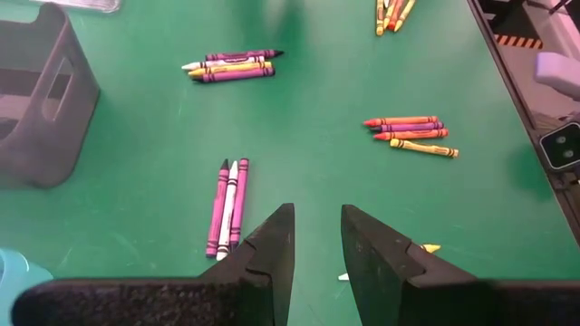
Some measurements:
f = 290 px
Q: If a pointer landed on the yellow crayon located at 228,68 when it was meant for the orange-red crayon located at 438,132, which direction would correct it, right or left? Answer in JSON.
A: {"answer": "right"}
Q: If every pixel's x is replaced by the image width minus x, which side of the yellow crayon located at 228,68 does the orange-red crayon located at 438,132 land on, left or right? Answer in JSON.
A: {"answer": "left"}
